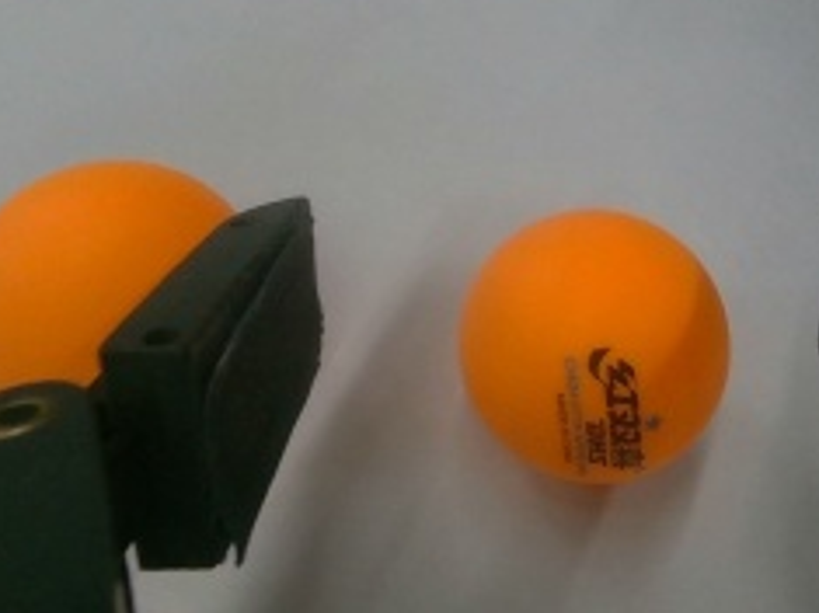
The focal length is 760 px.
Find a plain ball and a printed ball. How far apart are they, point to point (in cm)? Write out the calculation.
Plain ball: at (74, 269), depth ≈ 9.4 cm
Printed ball: at (594, 343), depth ≈ 9.6 cm
Gap across the image ≈ 6.6 cm
Depth gap = 9.6 - 9.4 = 0.2 cm
Straight-line distance = √(gap across the image² + depth gap²) = √(6.6² + 0.2²) = 6.6 cm
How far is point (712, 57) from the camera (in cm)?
19.5
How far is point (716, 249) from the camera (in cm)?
15.7
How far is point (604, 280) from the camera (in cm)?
10.0
